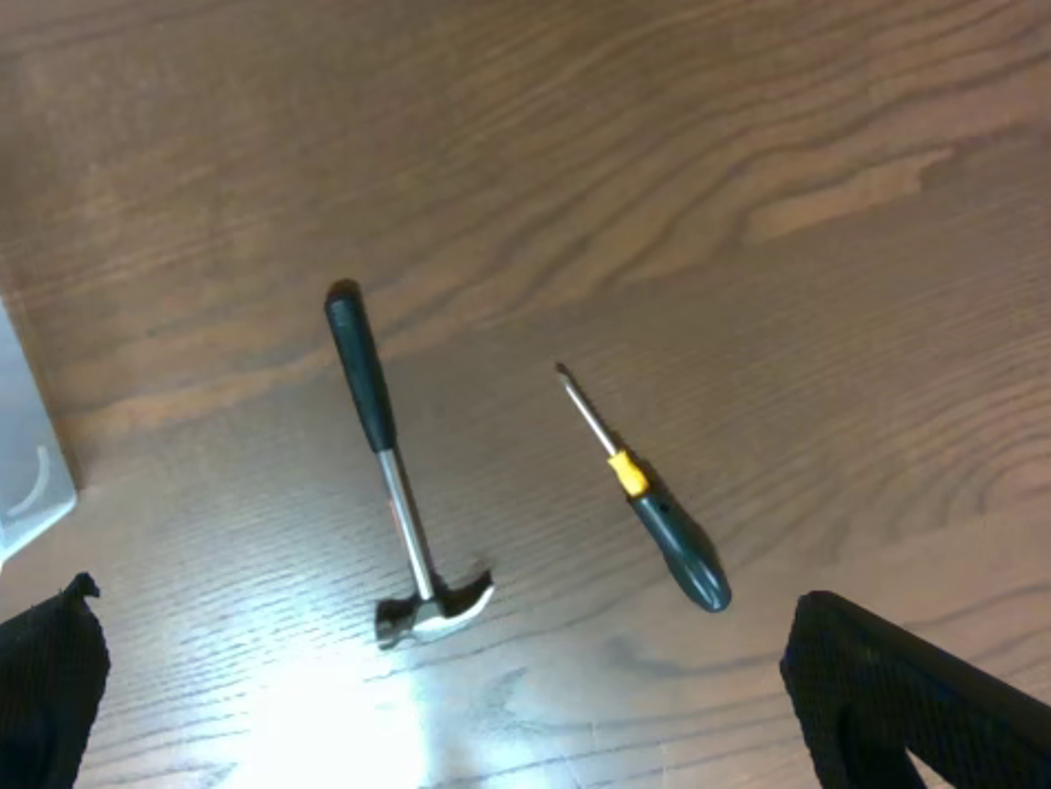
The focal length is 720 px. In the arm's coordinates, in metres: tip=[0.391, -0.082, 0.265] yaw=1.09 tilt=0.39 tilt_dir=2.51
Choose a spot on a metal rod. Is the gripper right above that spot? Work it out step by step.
Metal rod: pixel (393, 472)
Spot straight below the gripper: (408, 435)
Error right in the picture ≈ -0.008 m
Error up in the picture ≈ -0.019 m
Picture right, in the arm's axes = (cos(yaw), sin(yaw)) = (cos(1.09), sin(1.09)) = (0.462, 0.887)
Picture up, in the arm's axes = (-sin(yaw), cos(yaw)) = (-0.887, 0.462)
Move = error right × picture right + error up × picture up = -0.008 × (0.462, 0.887) + (-0.019) × (-0.887, 0.462) = (0.013, -0.016) m
Goal = tip + move = (0.391, -0.082) + (0.013, -0.016) = (0.404, -0.098) m
Length of the move = √(0.013² + (-0.016)²) = 0.021 m
Lined up (within 0.02 m)? 0.021 ≥ 0.02, so no
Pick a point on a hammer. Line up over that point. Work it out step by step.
Hammer: pixel (424, 615)
Spot straight below the gripper: (408, 435)
Error right in the picture ≈ 0.008 m
Error up in the picture ≈ -0.094 m
Picture right, in the arm's axes = (cos(yaw), sin(yaw)) = (cos(1.09), sin(1.09)) = (0.462, 0.887)
Picture up, in the arm's axes = (-sin(yaw), cos(yaw)) = (-0.887, 0.462)
Move = error right × picture right + error up × picture up = 0.008 × (0.462, 0.887) + (-0.094) × (-0.887, 0.462) = (0.087, -0.036) m
Goal = tip + move = (0.391, -0.082) + (0.087, -0.036) = (0.478, -0.118) m
Length of the move = √(0.087² + (-0.036)²) = 0.094 m
Lined up before moving (within 0.02 m)? 0.094 ≥ 0.02, so no
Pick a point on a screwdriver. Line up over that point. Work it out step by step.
Screwdriver: pixel (681, 543)
Spot straight below the gripper: (408, 435)
Error right in the picture ≈ 0.141 m
Error up in the picture ≈ -0.055 m
Picture right, in the arm's axes = (cos(yaw), sin(yaw)) = (cos(1.09), sin(1.09)) = (0.462, 0.887)
Picture up, in the arm's axes = (-sin(yaw), cos(yaw)) = (-0.887, 0.462)
Move = error right × picture right + error up × picture up = 0.141 × (0.462, 0.887) + (-0.055) × (-0.887, 0.462) = (0.114, 0.100) m
Goal = tip + move = (0.391, -0.082) + (0.114, 0.100) = (0.505, 0.018) m
Length of the move = √(0.114² + 0.100²) = 0.152 m
Lined up before moving (within 0.02 m)? 0.152 ≥ 0.02, so no
